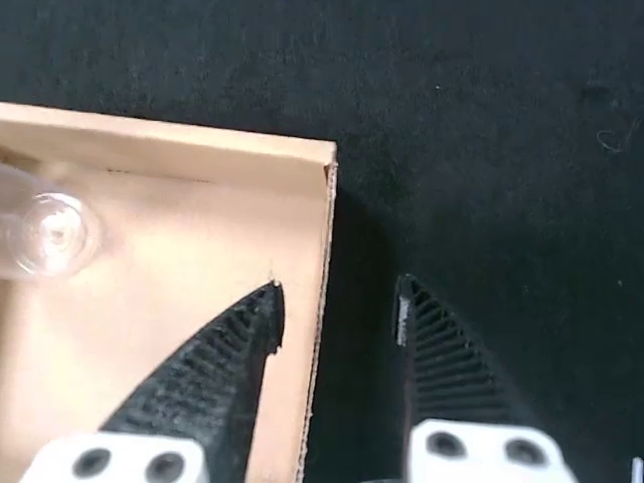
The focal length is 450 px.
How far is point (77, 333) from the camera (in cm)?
19.2
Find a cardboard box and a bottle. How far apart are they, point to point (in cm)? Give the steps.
Cardboard box: pixel (211, 213), depth ~ 19.4 cm
Bottle: pixel (50, 231), depth ~ 18.8 cm
Gap in the image plane ~ 6.5 cm
Depth gap = 19.4 - 18.8 = 0.6 cm
Total distance = sqrt(gap in the image plane**2 + depth gap**2) = sqrt(6.5**2 + 0.6**2) = 6.5 cm
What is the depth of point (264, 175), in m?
0.17
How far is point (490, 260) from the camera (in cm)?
18.8
